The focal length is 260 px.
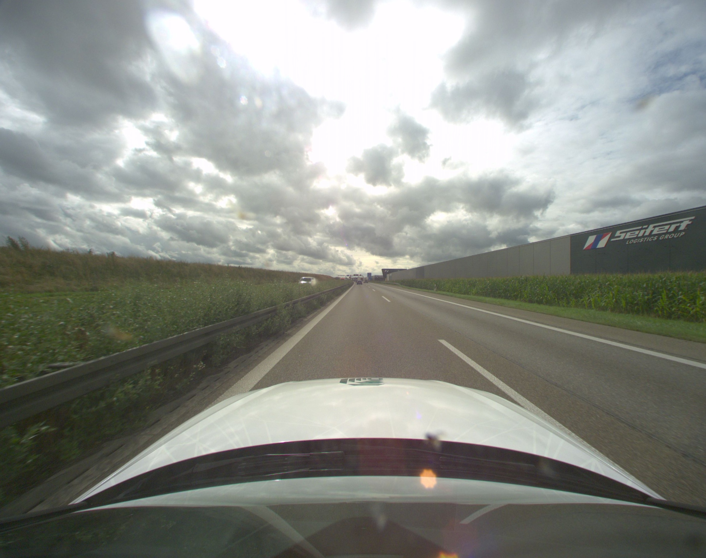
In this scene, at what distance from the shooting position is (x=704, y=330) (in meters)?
7.20

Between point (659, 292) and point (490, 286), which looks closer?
point (659, 292)

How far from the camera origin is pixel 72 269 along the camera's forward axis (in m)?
23.7

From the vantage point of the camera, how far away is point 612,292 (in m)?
13.7

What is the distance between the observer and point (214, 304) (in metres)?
5.07

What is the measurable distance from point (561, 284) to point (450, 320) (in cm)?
1279

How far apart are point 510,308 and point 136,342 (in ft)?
49.8

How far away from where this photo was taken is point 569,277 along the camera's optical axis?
18.9m

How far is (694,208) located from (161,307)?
7589 cm

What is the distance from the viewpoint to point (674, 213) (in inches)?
1927

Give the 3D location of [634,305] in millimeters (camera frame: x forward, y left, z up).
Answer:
(12136, -12706, -1250)

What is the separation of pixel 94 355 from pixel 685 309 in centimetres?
1749

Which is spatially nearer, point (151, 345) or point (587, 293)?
point (151, 345)

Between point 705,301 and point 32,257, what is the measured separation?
41799mm

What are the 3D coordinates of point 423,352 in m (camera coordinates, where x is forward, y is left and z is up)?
(5.44, -1.35, -1.53)

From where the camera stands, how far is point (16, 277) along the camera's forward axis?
1895 centimetres

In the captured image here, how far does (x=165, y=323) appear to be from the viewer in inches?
149

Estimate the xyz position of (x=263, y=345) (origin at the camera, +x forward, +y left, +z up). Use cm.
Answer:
(640, 229, -163)

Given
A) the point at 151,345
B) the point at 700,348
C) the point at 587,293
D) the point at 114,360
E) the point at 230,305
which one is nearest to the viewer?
the point at 114,360

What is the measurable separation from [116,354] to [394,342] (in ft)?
16.9

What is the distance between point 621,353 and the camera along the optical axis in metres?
5.28

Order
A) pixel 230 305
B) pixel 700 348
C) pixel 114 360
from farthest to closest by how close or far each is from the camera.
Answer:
pixel 700 348, pixel 230 305, pixel 114 360

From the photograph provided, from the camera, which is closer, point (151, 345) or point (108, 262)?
point (151, 345)
